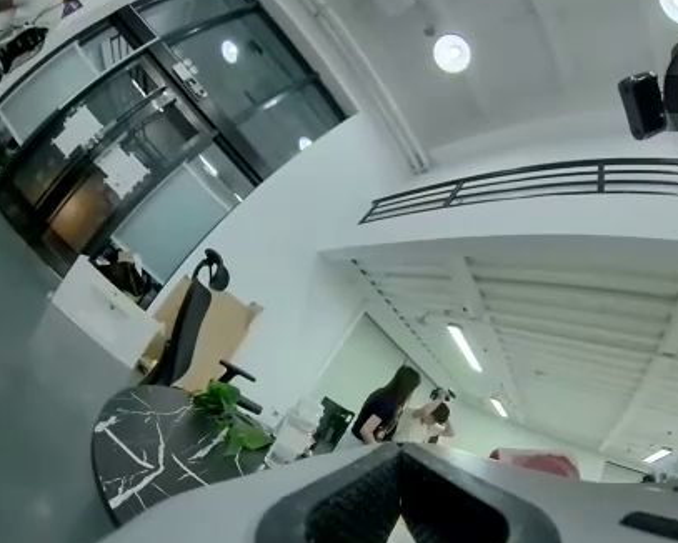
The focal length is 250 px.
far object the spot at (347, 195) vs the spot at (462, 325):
The spot at (347, 195)
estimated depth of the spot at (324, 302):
3.77 m
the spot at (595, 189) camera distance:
1.43 m
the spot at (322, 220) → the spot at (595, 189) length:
3.30 m
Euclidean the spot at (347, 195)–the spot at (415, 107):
2.01 m
